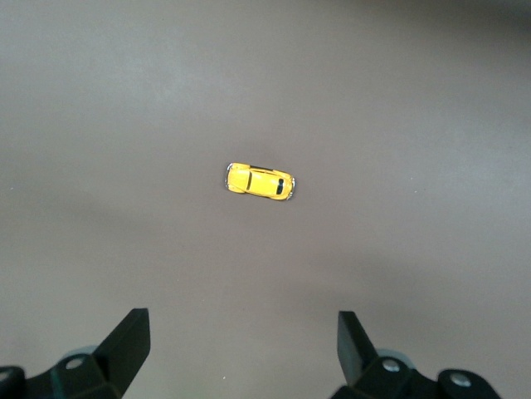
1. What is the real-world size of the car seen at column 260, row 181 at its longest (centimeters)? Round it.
11 cm.
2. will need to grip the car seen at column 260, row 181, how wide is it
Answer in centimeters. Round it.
5 cm.
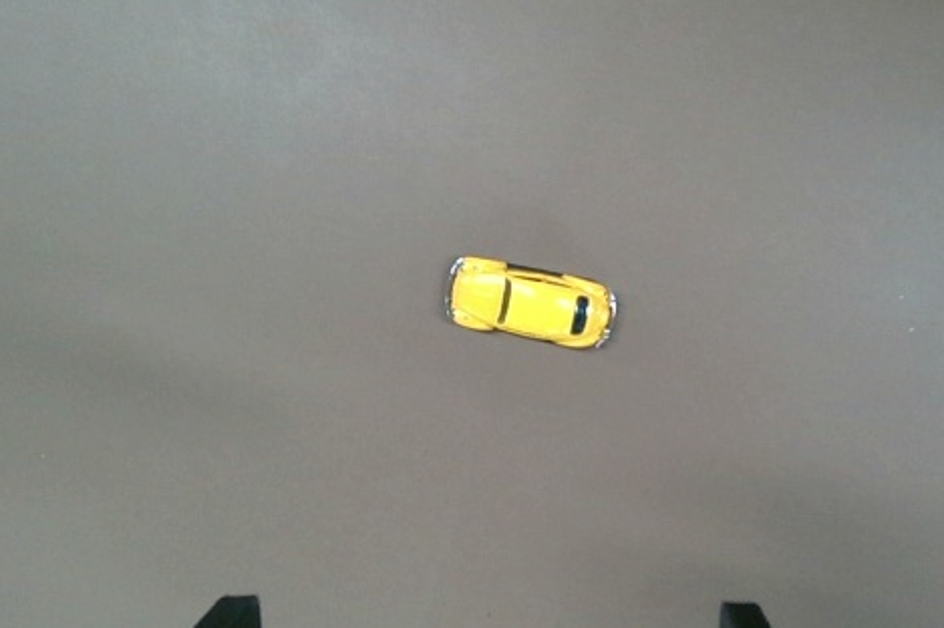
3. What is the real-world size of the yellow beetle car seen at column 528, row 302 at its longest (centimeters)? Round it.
11 cm.
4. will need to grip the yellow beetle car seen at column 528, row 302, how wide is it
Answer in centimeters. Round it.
4 cm.
